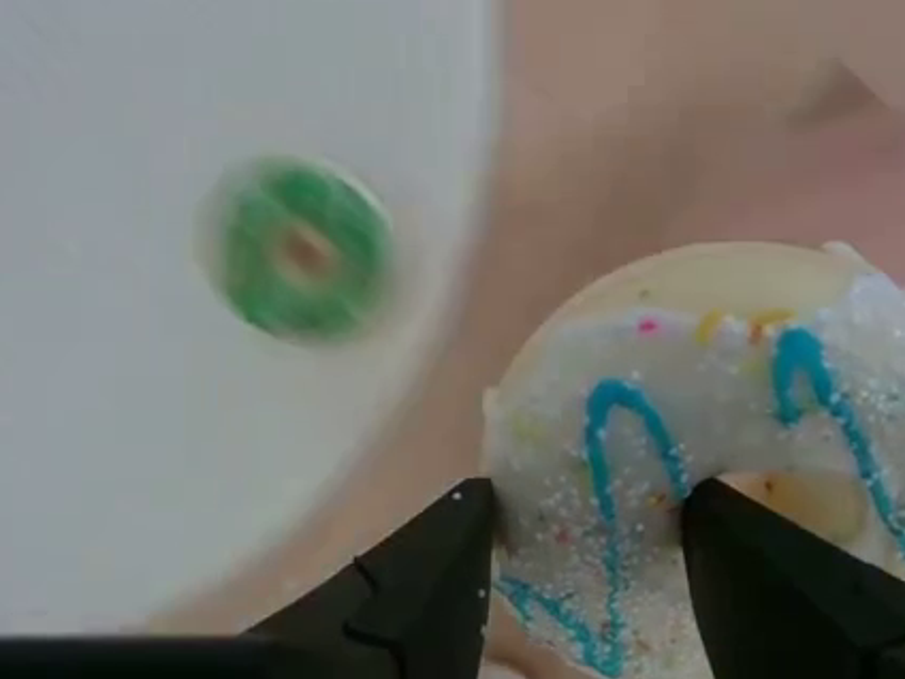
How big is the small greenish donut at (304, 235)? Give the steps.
Actual size ≈ 4.7 cm
Edges: (291, 335), (311, 166)
Size in pixels = √((311 - 291)² + (335 - 166)²) = 170 px
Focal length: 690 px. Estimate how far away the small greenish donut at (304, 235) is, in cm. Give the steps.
Depth = focal length · actual size / size in pixels = 690 · 4.7 / 170 = 19.1 cm
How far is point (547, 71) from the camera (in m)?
0.186
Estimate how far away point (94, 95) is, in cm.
17.7
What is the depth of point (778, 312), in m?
0.089
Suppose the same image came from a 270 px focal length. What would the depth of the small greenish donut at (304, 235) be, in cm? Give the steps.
Depth = focal length · actual size / size in pixels = 270 · 4.7 / 170 = 7.5 cm
